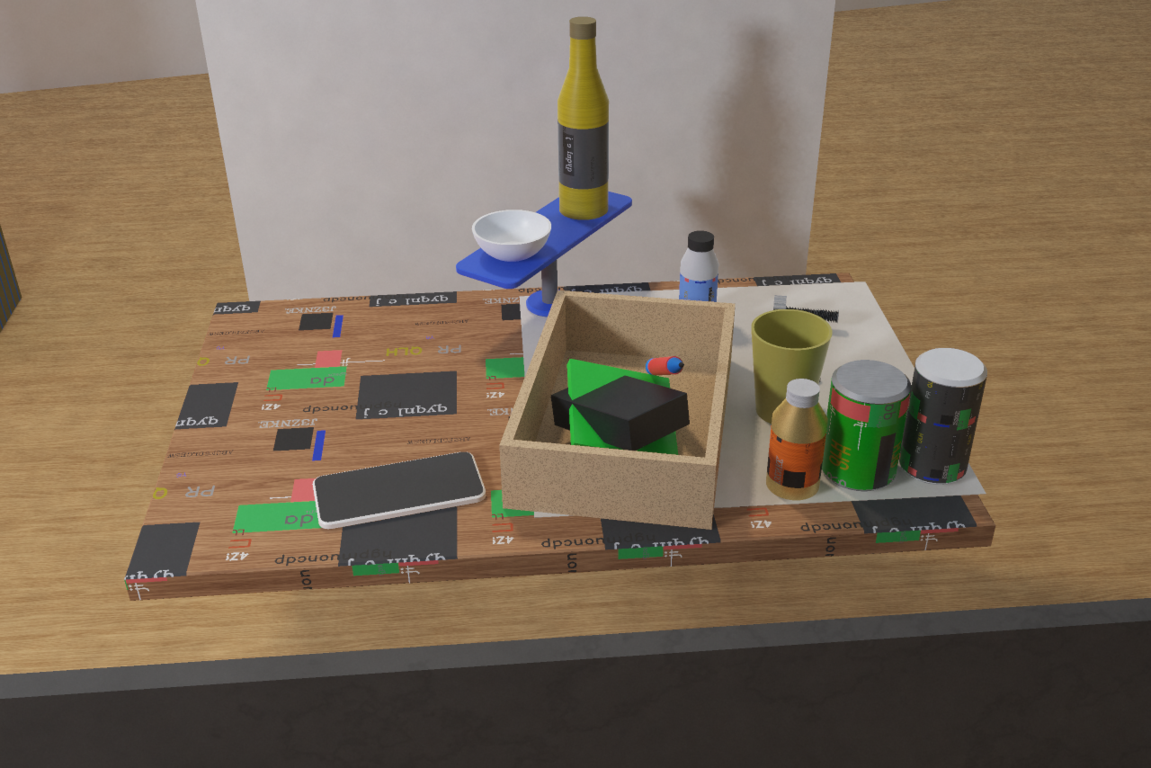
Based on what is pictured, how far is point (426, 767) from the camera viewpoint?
2.588ft

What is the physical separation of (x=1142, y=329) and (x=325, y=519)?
216.3 centimetres

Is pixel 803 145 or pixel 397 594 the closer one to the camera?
pixel 803 145

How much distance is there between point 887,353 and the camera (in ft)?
4.54

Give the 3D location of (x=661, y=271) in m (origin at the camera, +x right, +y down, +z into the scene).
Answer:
(0.127, -0.167, 1.785)

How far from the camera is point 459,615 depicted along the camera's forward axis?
194.6cm

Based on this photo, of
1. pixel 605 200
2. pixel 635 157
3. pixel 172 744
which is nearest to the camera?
pixel 172 744

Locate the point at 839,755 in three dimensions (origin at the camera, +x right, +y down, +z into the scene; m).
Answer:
(0.179, 0.252, 0.817)

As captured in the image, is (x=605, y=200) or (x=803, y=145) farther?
(x=803, y=145)

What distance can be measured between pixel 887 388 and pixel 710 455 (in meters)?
0.18

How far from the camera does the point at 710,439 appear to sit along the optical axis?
3.678 ft

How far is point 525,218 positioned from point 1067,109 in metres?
2.98

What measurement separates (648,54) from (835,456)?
69.0 centimetres

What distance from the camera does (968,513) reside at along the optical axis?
3.761 ft

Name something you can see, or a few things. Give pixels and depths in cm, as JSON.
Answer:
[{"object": "phone", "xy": [397, 489], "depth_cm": 117.0}, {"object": "bottle", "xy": [699, 269], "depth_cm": 138.8}]

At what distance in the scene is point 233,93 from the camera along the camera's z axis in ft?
5.20

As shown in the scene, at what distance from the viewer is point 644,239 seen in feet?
5.76

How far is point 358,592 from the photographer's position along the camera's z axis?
78.50 inches
